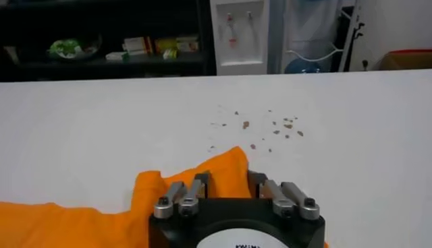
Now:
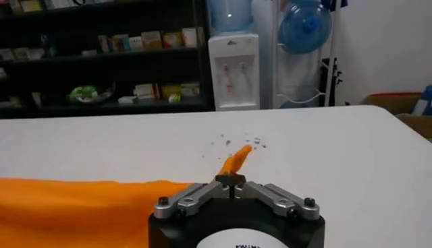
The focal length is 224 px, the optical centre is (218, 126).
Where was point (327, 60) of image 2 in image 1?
[350, 9]
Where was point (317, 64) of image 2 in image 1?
[335, 13]
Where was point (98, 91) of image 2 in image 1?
[81, 45]
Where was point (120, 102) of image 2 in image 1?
[108, 58]
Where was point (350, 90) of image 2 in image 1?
[370, 46]
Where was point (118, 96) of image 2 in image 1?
[105, 52]
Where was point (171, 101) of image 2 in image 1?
[165, 58]
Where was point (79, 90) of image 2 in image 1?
[60, 44]
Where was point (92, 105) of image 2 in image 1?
[76, 62]
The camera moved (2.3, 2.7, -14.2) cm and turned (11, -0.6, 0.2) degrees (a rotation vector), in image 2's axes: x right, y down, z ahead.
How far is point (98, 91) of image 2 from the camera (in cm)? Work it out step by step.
In image 1: (81, 45)
Lens distortion: small
With the camera's turn undone = (81, 45) rotated by (-11, 0.6, -0.2) degrees = (90, 92)
Parallax in x = 90 − 98 = -8 px, too small to triangulate
Depth ≈ 178.8 cm
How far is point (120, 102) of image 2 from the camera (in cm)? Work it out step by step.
In image 1: (108, 58)
Lens distortion: small
With the camera's turn undone = (108, 58) rotated by (-11, 0.6, -0.2) degrees = (115, 103)
Parallax in x = 115 − 120 = -5 px, too small to triangulate
Depth ≈ 173.3 cm
